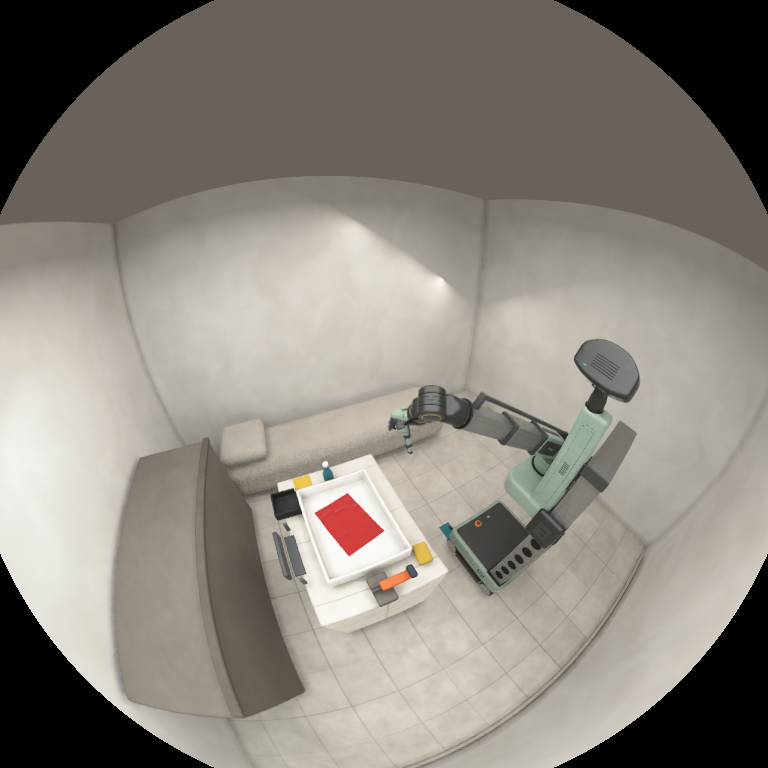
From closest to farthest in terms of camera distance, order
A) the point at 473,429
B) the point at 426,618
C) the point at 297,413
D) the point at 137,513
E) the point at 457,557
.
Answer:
the point at 473,429 < the point at 137,513 < the point at 426,618 < the point at 457,557 < the point at 297,413

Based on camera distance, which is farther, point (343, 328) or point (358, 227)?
point (343, 328)

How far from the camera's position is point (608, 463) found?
0.582m

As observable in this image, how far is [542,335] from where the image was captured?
2081 mm

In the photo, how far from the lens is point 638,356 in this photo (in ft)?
4.026

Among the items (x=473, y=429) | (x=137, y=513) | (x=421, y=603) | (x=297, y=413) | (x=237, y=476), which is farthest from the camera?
(x=297, y=413)

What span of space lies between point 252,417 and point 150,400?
1015 mm

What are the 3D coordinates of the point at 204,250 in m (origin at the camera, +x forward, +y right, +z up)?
(1.349, -1.319, 0.981)

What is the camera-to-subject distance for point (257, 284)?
168.1cm

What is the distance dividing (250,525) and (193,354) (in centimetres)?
144.5

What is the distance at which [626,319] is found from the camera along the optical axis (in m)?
1.260

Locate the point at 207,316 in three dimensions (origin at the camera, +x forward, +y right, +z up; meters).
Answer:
(1.597, -1.381, 0.528)

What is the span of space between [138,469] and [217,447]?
3.731 feet

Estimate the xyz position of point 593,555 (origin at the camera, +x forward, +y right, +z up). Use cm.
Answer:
(123.0, 173.9, -142.3)

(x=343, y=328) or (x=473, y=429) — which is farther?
(x=343, y=328)

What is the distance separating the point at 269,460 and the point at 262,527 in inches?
22.65

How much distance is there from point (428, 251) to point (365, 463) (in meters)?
1.973

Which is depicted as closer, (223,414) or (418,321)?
(223,414)

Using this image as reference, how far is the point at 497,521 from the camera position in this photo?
1472 mm

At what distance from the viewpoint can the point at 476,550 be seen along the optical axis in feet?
4.288

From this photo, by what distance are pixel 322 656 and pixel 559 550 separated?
1883 millimetres

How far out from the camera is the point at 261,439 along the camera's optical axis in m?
1.857

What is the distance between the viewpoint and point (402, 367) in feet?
8.959
